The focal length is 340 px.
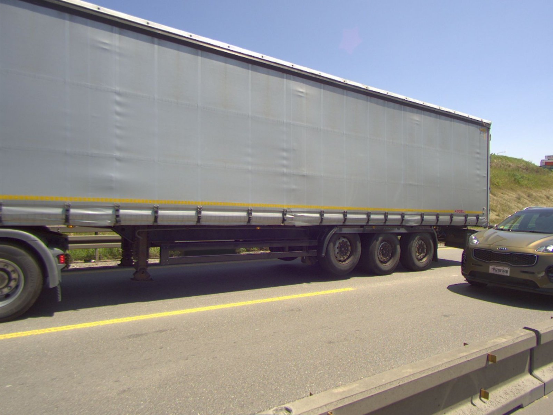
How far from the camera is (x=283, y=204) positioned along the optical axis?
6349 mm

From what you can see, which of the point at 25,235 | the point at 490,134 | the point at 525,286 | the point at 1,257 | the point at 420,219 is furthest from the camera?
the point at 490,134

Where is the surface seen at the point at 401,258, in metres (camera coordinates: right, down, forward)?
(3.04, 1.18, 8.28)

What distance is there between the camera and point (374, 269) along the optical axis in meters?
8.16

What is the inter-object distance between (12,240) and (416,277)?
6.97 m

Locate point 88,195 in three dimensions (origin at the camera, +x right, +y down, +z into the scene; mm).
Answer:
(-2560, -153, 4605)

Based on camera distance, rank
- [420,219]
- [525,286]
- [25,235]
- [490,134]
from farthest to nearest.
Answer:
1. [490,134]
2. [420,219]
3. [525,286]
4. [25,235]

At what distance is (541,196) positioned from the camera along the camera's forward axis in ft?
123

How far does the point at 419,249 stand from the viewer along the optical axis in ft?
28.6

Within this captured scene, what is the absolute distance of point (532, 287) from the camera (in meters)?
6.58

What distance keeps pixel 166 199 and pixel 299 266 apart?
4192mm

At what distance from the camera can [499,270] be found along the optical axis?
6.58 m

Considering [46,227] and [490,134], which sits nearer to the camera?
[46,227]

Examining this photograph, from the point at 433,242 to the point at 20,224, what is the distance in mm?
8833

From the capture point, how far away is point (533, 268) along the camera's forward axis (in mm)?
6222

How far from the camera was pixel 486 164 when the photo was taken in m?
10.1

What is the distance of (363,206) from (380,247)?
1154 mm

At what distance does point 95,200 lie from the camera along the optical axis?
15.4 feet

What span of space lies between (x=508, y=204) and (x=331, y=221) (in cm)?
3093

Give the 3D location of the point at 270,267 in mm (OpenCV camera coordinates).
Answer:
(-150, 1374, 8062)

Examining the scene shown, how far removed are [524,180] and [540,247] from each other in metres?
42.4

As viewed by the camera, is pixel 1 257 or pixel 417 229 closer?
pixel 1 257

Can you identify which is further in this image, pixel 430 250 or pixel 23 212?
pixel 430 250
